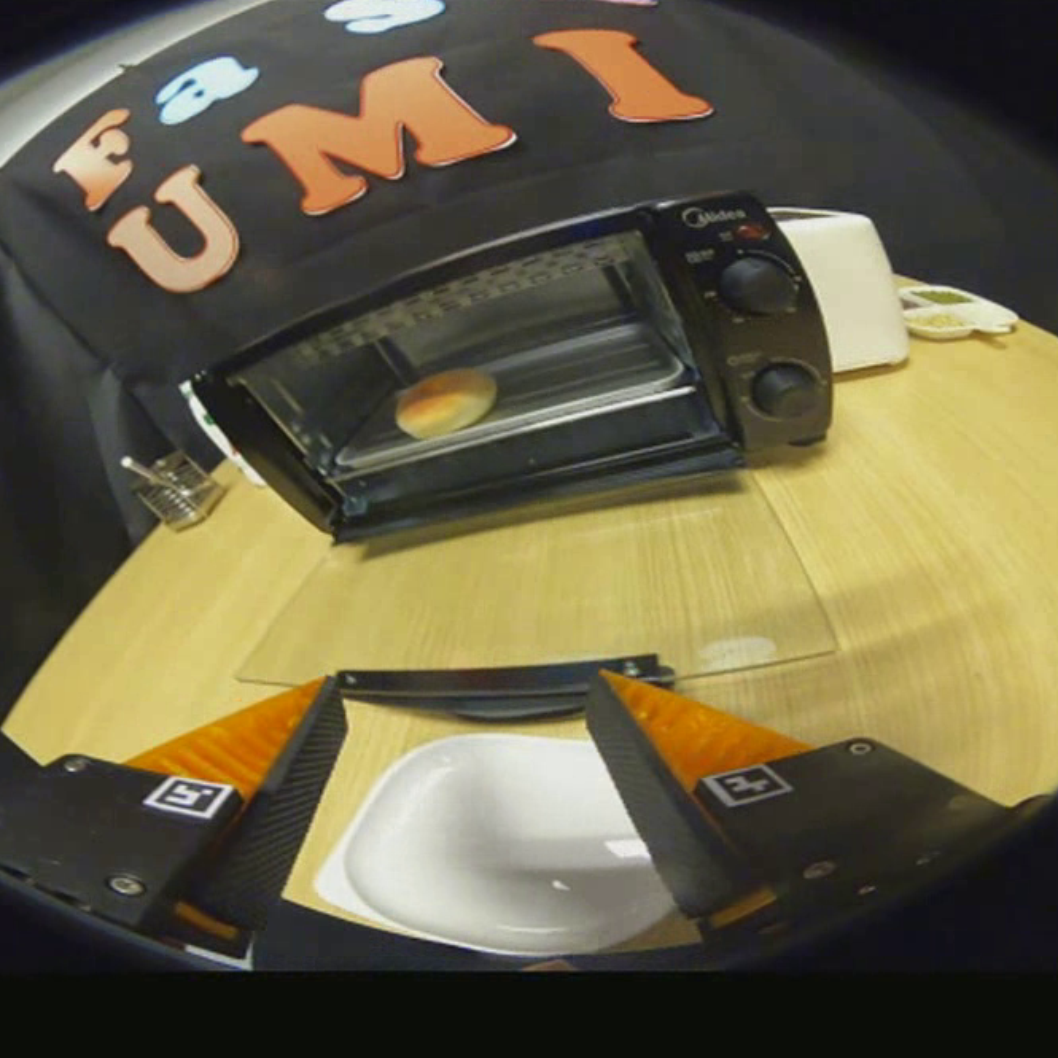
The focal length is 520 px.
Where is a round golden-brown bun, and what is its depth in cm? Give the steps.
Pixel: (446, 401)
Endpoints: (395, 420), (497, 386)
Apparent size = sqrt((497 - 395)^2 + (420 - 386)^2) = 108 px
True size ≈ 7.5 cm
Depth = focal length * true size / apparent size = 520 * 7.5 / 108 = 36.1 cm
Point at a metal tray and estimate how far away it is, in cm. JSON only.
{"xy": [541, 390], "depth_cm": 32.2}
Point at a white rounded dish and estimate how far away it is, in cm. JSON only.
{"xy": [493, 844], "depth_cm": 16.7}
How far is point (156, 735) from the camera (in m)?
0.32
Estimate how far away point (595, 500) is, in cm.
31.9
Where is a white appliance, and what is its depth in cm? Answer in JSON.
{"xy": [847, 287], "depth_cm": 25.8}
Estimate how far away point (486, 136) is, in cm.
61.8
